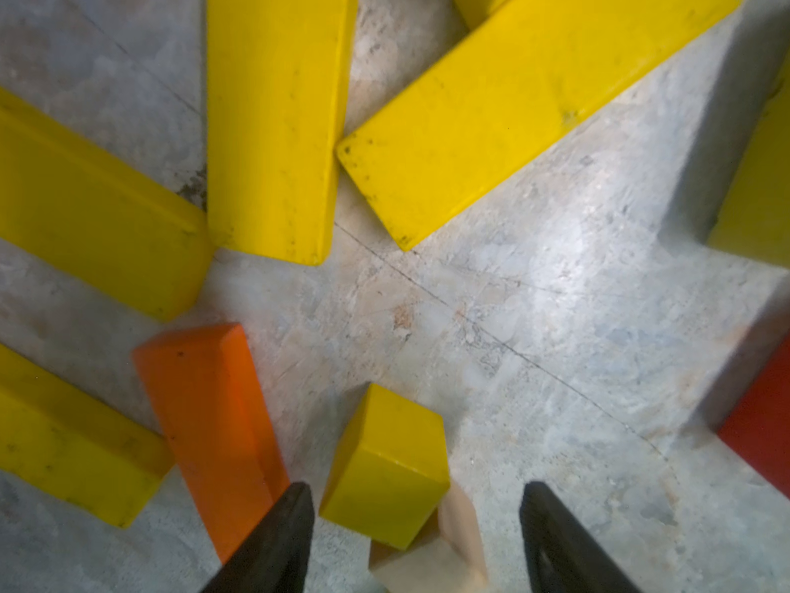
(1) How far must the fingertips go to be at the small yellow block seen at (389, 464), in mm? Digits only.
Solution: 12
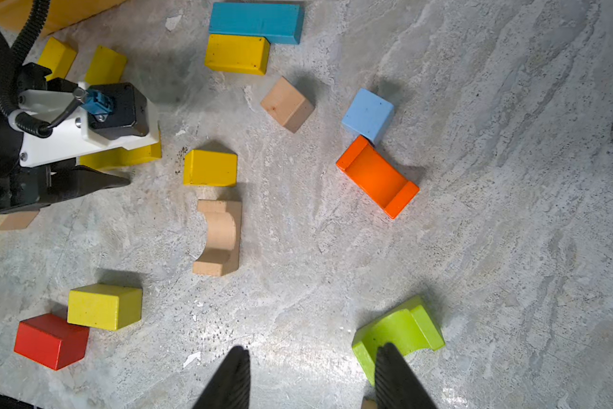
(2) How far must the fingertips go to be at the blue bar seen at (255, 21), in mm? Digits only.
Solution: 281
